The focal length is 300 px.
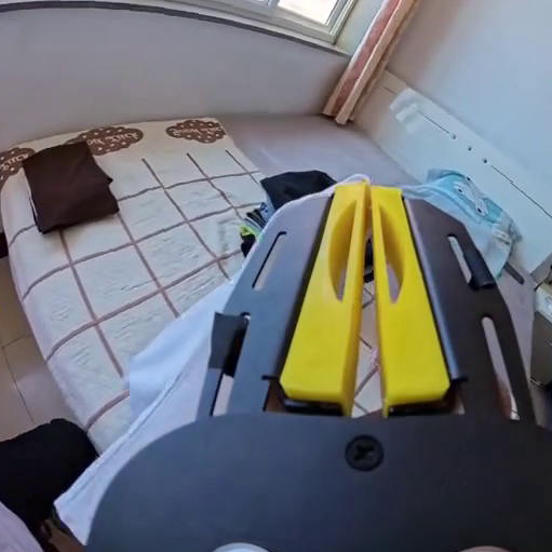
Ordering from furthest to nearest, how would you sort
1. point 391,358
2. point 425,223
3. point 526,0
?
point 526,0 → point 425,223 → point 391,358

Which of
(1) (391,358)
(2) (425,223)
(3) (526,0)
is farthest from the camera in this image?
(3) (526,0)

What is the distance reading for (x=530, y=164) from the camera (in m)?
1.471

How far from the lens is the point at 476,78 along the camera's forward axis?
148.7 centimetres

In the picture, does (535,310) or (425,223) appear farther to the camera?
(535,310)

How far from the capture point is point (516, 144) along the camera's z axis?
4.877 ft

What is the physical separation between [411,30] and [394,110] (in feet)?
2.183

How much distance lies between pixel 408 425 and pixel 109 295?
885 mm

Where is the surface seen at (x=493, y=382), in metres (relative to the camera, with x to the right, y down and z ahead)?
(0.045, 0.026, 0.054)

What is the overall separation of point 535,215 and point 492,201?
13.62 inches

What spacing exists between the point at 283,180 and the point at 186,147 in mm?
639

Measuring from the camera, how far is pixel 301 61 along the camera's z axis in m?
1.587

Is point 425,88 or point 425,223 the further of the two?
point 425,88

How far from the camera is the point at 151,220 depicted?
0.998 metres

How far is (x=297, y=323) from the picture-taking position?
0.076 metres

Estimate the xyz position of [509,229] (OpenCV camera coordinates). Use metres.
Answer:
(1.547, -0.279, 1.609)

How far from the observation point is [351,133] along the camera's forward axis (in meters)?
2.056

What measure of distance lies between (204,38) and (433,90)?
1639 mm

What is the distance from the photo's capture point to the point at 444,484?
0.040 metres

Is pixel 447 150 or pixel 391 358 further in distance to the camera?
pixel 447 150

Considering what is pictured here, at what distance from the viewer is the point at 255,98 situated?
5.352 ft

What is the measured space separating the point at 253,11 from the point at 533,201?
7.250 ft

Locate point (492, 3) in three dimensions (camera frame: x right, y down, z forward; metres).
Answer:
(1.347, -1.891, 1.159)
